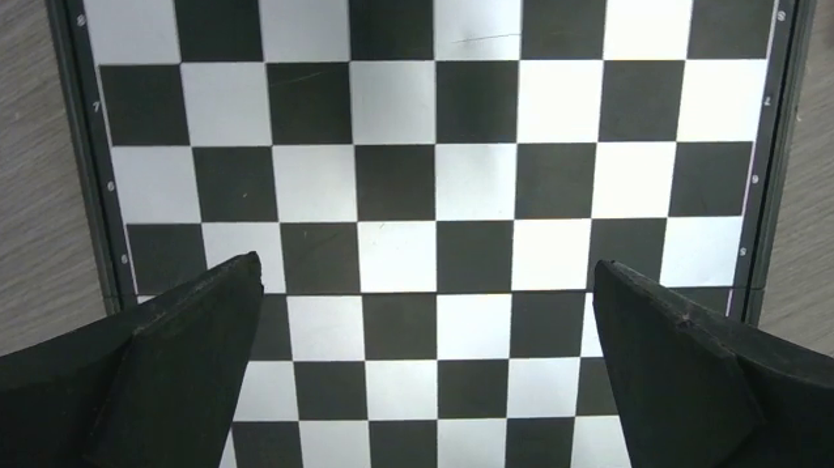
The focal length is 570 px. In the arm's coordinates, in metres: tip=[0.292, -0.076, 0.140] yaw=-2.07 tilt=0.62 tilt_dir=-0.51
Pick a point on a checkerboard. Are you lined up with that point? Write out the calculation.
Checkerboard: at (445, 128)
Spot straight below the gripper: (426, 180)
Gap right in the image: about 0.008 m
Gap up in the image: about 0.024 m
Image right, in the arm's axes = (cos(yaw), sin(yaw)) = (cos(-2.07), sin(-2.07)) = (-0.479, -0.878)
Image up, in the arm's axes = (-sin(yaw), cos(yaw)) = (0.878, -0.479)
Move = gap right * image right + gap up * image up = 0.008 * (-0.479, -0.878) + 0.024 * (0.878, -0.479) = (0.017, -0.019) m
Goal = tip + move = (0.292, -0.076) + (0.017, -0.019) = (0.309, -0.095) m
Length of the move = sqrt(0.017^2 + (-0.019)^2) = 0.025 m
Lined up (within 0.02 m)? 0.025 >= 0.02, so no
